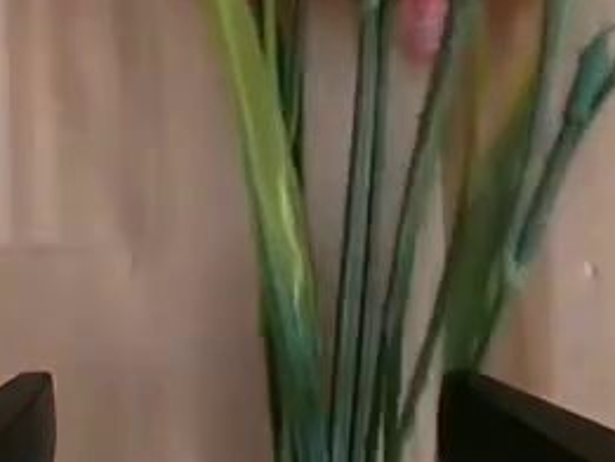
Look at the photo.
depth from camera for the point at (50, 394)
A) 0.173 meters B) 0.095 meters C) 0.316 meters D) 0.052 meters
B
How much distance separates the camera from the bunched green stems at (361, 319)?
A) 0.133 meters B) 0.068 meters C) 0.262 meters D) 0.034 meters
A
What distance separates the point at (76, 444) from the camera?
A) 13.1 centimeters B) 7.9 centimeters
A
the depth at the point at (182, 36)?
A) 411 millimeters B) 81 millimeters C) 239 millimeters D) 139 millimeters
D
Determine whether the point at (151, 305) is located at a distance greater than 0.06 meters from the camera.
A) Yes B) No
A
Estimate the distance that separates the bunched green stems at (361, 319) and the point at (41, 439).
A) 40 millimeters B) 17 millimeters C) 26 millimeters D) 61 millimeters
D
